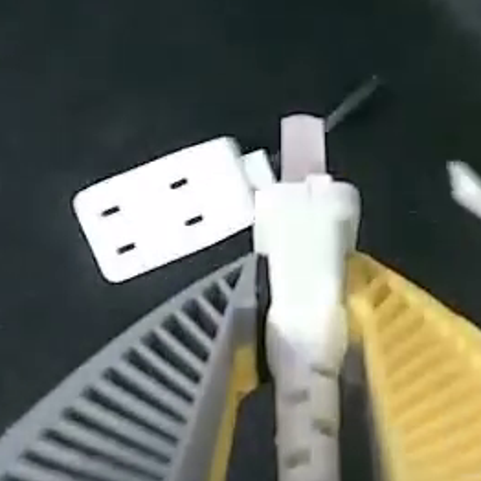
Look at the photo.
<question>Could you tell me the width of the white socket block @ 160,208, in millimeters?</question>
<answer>31 mm</answer>
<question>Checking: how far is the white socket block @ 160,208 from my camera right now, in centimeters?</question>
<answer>25.5 cm</answer>
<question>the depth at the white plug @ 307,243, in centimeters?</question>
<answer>12.5 cm</answer>
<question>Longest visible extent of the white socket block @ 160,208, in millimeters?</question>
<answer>52 mm</answer>
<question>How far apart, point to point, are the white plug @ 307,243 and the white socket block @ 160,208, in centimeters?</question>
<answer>13.9 cm</answer>
